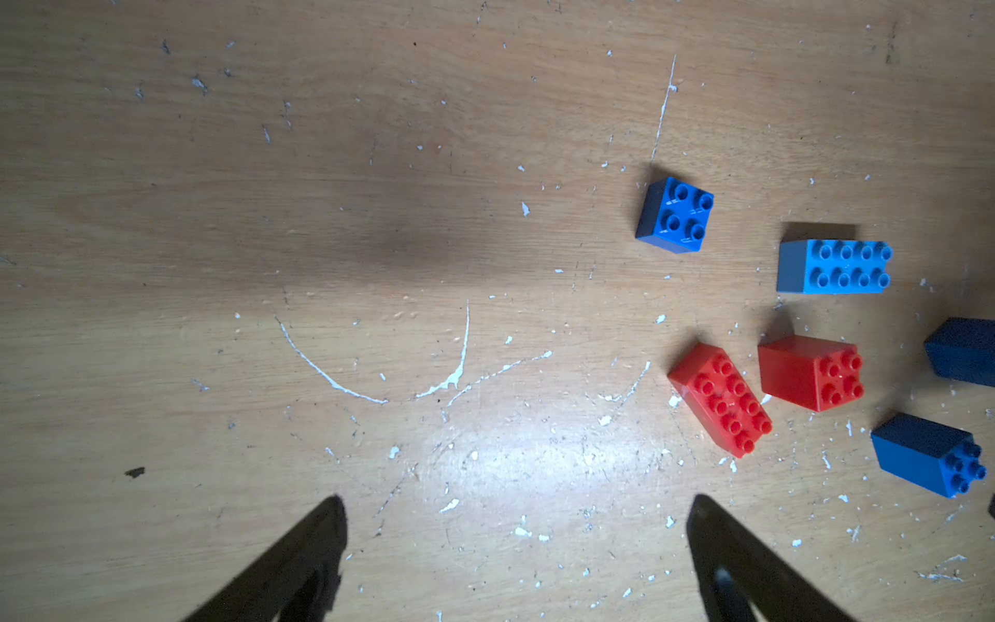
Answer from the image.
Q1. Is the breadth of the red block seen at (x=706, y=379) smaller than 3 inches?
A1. Yep.

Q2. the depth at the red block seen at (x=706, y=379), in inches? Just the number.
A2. 8.4

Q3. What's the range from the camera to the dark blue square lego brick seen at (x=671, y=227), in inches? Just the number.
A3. 7.9

